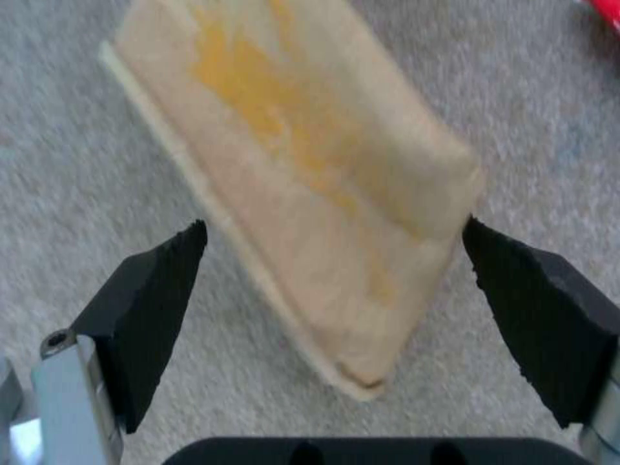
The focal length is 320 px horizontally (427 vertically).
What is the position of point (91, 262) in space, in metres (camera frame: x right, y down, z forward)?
(-0.136, 0.014, 0.194)

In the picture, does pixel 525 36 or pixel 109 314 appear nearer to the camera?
pixel 109 314

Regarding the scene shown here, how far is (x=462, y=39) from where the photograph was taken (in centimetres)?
20.1

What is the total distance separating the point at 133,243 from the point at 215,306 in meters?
0.06

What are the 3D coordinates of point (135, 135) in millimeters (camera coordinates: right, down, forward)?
(-112, -47, 200)

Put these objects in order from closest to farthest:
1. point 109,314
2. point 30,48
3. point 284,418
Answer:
point 109,314 < point 284,418 < point 30,48

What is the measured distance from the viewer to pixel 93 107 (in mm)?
203

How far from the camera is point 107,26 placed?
0.690 ft

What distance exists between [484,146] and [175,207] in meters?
0.19

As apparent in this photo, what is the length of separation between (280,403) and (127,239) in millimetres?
120

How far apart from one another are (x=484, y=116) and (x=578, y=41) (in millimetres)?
72

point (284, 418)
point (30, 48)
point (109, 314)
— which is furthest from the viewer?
point (30, 48)

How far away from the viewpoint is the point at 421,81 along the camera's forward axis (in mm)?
198

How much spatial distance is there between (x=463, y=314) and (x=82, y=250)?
9.09 inches

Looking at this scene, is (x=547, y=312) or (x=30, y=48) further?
(x=30, y=48)

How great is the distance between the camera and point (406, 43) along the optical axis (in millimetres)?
201

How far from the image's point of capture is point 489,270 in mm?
110

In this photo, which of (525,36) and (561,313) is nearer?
(561,313)

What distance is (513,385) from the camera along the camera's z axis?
0.17m

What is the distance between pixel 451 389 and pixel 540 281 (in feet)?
0.34

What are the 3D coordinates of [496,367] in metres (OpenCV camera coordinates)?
(0.104, 0.057, 0.176)

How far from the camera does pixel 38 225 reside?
0.20 m

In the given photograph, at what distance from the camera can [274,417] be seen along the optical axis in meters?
0.18
